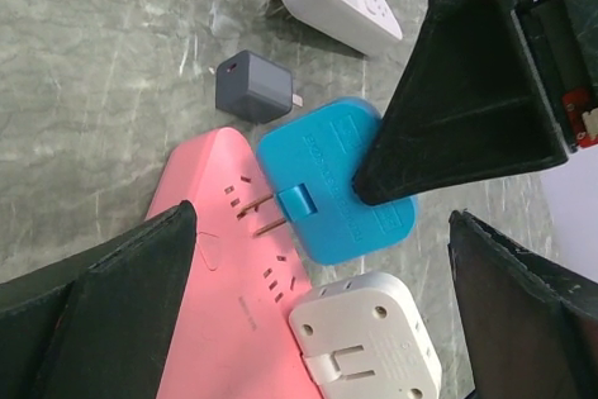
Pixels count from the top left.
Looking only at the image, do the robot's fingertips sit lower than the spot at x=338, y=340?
No.
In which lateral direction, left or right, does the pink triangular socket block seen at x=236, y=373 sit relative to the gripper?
For the pink triangular socket block seen at x=236, y=373, it's left.
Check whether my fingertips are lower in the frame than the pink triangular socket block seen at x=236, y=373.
No.
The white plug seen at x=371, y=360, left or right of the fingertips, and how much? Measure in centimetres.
It's 2.0 cm to the right.
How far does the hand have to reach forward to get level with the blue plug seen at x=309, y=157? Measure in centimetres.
5.0 cm ahead.
